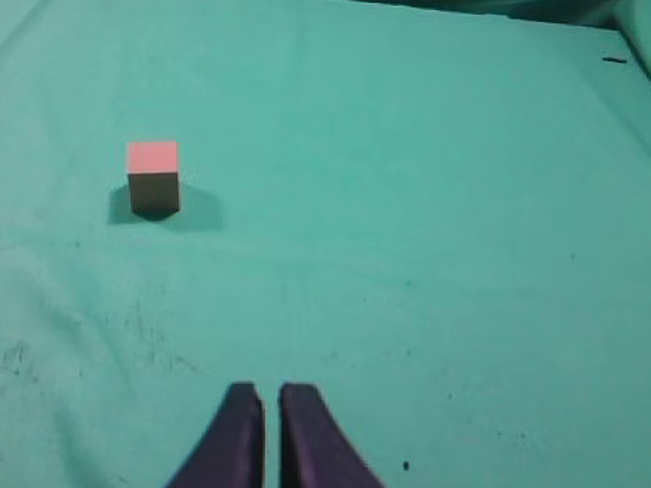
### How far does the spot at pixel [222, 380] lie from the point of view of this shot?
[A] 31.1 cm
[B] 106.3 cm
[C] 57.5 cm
[A] 31.1 cm

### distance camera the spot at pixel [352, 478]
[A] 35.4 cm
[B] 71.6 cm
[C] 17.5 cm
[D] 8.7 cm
[D] 8.7 cm

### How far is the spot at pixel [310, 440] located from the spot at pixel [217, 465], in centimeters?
1.3 cm

